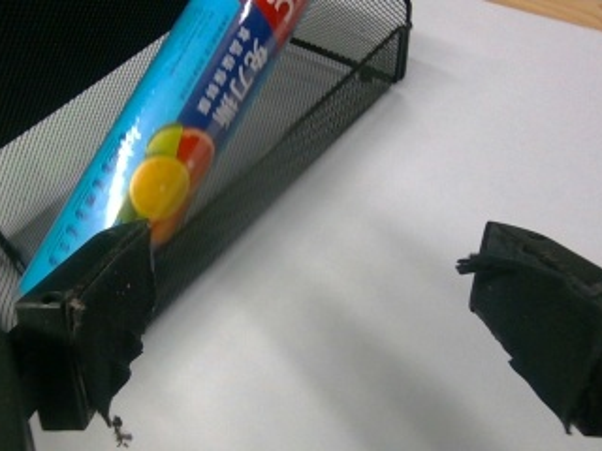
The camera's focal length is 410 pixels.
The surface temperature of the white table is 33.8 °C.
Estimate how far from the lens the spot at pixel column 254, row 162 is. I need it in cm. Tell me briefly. That's 23.7 cm.
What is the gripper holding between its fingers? Nothing; its fingers are open.
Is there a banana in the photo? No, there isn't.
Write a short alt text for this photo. A robot gripper's black fingers are open over a white table beside a black mesh basket with a shiny blue roll in it.
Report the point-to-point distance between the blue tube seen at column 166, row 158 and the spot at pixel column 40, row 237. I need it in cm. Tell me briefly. They're about 17.0 cm apart.
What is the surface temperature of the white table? 33.8 °C
